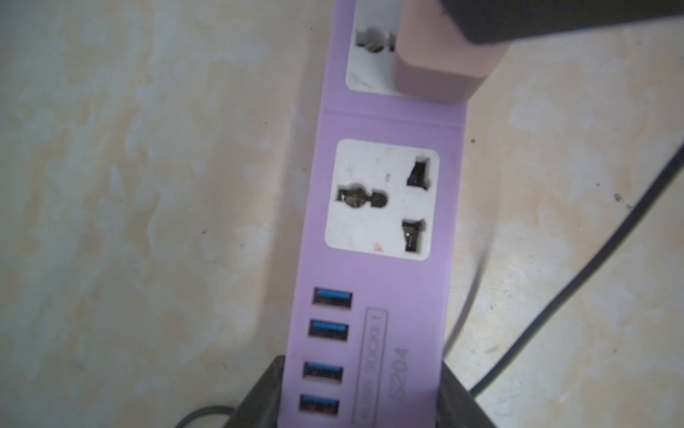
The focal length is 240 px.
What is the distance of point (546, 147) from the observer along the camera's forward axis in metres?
0.103

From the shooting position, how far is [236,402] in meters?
0.094

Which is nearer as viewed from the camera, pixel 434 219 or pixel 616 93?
pixel 434 219

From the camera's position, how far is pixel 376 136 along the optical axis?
0.231 ft

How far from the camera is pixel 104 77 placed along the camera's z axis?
10.8 cm

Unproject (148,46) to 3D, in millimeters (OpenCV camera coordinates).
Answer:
(-90, -73, 110)

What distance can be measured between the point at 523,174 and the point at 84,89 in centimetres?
19.8

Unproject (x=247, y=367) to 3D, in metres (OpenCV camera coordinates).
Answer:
(-0.039, 0.056, 0.096)

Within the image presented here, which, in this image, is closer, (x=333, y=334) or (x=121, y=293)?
(x=333, y=334)

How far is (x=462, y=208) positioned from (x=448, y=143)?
0.040 metres

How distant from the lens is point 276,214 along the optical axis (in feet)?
0.332

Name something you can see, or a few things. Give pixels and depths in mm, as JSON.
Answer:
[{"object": "plug cube", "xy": [436, 70], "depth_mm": 58}, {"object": "power strip", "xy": [382, 273], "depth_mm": 69}]

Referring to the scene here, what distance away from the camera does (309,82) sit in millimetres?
107

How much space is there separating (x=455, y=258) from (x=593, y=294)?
5.7 cm

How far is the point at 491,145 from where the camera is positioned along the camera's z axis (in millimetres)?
103

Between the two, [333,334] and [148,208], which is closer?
[333,334]

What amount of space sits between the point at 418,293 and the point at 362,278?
16 mm

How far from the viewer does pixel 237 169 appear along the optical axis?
0.103 metres
